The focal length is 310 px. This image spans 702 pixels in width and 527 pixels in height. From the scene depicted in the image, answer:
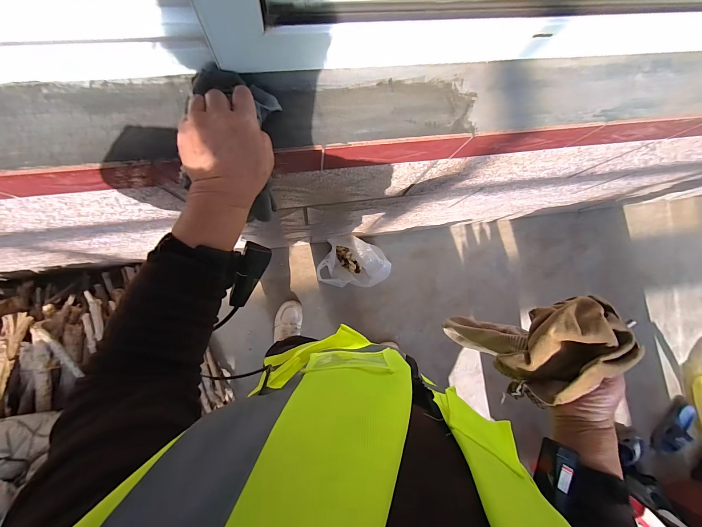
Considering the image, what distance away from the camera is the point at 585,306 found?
35.2 cm

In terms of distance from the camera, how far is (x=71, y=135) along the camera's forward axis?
346mm

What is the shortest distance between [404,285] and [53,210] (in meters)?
1.135

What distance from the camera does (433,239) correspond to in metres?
1.382

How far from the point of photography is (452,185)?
0.657m

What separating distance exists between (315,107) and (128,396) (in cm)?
35.2

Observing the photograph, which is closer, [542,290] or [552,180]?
[552,180]

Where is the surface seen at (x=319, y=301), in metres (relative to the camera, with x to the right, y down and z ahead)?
(-0.133, 0.158, 1.294)

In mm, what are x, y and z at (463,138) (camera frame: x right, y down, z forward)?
(151, -168, 414)

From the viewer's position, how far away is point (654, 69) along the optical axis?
466mm

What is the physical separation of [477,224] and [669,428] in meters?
1.353

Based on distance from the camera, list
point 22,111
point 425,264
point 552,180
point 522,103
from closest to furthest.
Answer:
point 22,111, point 522,103, point 552,180, point 425,264

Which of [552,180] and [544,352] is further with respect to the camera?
[552,180]

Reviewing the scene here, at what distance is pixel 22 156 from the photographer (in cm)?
34.0

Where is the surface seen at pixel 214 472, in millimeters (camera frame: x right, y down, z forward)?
(-71, 108, 160)

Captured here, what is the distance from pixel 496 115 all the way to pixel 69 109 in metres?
0.519

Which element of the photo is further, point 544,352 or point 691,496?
point 691,496

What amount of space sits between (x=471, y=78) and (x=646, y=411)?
196.1 cm

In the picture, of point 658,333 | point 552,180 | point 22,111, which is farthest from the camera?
point 658,333

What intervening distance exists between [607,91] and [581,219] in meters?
1.342

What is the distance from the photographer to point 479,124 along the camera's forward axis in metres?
0.412

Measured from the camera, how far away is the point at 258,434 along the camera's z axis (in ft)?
0.613

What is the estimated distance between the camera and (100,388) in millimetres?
234
